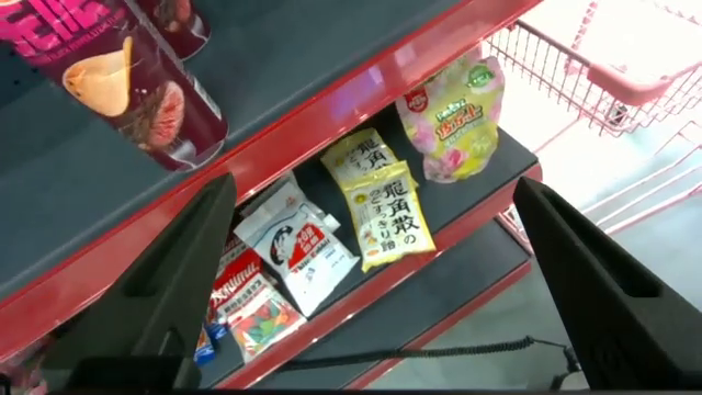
measured depth of the yellow snack bag located at <389, 214>: 0.651 metres
pixel <509, 304> distance from lens: 1.000 metres
further back: pixel <616, 187> or pixel <558, 53>: Pixel <616, 187>
pixel <472, 110> depth estimate: 0.573 metres
pixel <257, 316> distance from viewpoint: 0.630 metres
